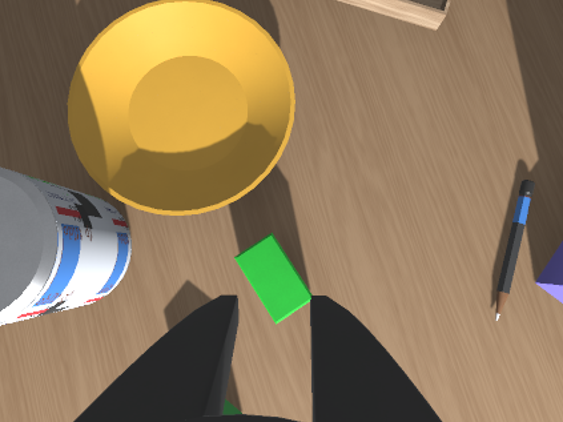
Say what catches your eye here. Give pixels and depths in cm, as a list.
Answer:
- pencil (514, 244): 30.5 cm
- plate (181, 107): 32.1 cm
- can (5, 249): 20.7 cm
- block (273, 277): 27.5 cm

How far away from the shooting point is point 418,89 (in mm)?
325

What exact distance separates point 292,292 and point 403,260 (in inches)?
3.44

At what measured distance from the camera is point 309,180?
0.32 m

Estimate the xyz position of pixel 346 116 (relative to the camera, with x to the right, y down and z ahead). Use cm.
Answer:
(4.7, -6.7, 32.3)

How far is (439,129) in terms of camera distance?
0.32 meters

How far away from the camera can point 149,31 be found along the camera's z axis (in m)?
0.32

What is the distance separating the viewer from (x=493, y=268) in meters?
0.31

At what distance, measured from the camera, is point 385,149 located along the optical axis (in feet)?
1.05

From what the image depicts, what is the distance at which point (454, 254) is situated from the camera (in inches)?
12.32

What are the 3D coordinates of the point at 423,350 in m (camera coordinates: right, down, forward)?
(0.094, 0.092, 0.307)

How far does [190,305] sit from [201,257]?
0.03m

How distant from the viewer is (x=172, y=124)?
32.0 cm
